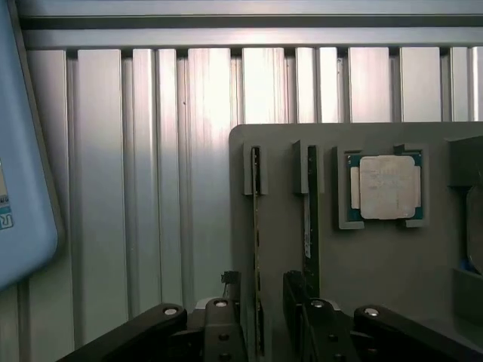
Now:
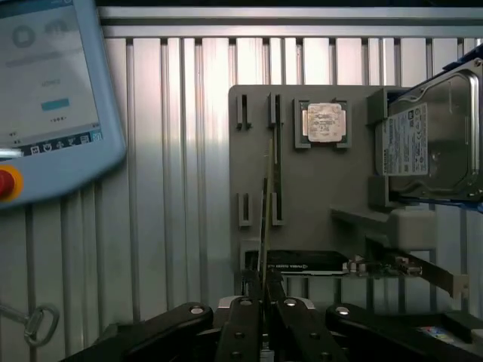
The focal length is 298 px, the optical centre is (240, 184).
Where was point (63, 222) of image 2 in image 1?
out of view
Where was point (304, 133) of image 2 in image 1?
[354, 205]
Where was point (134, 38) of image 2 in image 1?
[80, 50]
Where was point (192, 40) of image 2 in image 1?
[171, 51]
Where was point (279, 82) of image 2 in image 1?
[311, 116]
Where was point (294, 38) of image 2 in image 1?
[334, 47]
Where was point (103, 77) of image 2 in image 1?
[16, 116]
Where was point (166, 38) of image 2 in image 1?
[130, 48]
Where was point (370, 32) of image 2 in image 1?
[454, 38]
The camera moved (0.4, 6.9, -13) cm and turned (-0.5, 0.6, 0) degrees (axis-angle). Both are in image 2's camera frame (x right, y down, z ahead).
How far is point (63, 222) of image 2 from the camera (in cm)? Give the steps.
Match in image 1: out of view, so can't triangulate
Depth by eye ≈ 34.1 cm
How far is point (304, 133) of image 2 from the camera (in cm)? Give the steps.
Match in image 1: (354, 205)
Lens distortion: small
Corrected for the turn = (354, 205) rotated by (0.5, -0.6, 0) degrees = (350, 202)
Disparity in y = 202 - 133 = 69 px
Pixels from centre = 202 - 184 = 18 px
Depth = (focal length · move down - pixels from centre · move ahead) / disparity = (298 · 6.9 - 18 · (-13)) / 69 = (2056.2 - (-234)) / 69 = 2290.2 / 69 = 33.2 cm
